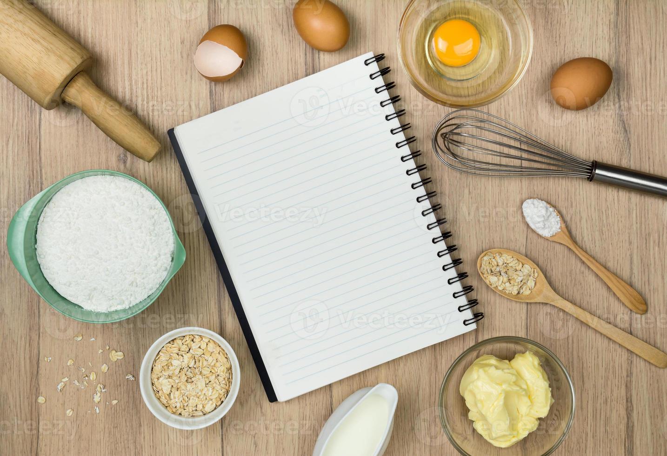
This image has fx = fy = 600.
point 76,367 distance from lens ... 54.4cm
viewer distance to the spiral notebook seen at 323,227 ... 54.3cm
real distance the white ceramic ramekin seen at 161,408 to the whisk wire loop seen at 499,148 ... 37.9cm
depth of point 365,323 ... 54.3cm
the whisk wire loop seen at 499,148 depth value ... 55.7cm
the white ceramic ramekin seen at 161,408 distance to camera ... 51.7cm
